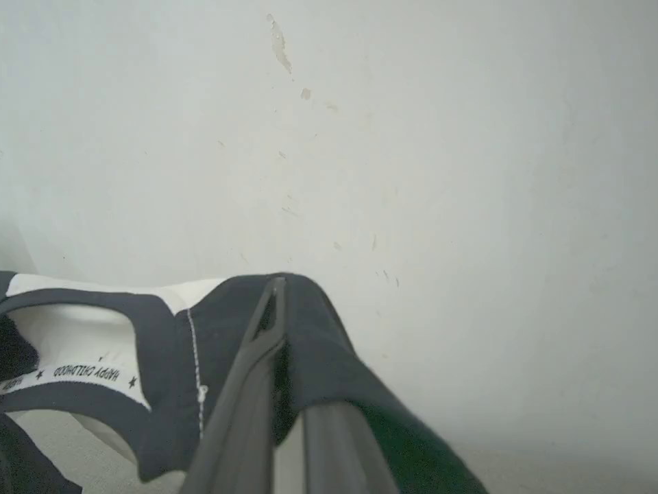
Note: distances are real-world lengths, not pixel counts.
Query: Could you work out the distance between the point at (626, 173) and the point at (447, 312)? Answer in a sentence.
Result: From the point at (626, 173) to the point at (447, 312) it is 27.4 cm.
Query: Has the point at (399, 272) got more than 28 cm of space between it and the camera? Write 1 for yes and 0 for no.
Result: 1
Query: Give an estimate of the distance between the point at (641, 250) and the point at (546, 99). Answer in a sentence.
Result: The vector from the point at (641, 250) to the point at (546, 99) has a length of 21.5 cm.
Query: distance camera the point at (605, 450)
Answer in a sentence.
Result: The point at (605, 450) appears at a camera distance of 50.7 cm.
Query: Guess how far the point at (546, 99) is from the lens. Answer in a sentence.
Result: The point at (546, 99) appears at a camera distance of 42.6 cm.
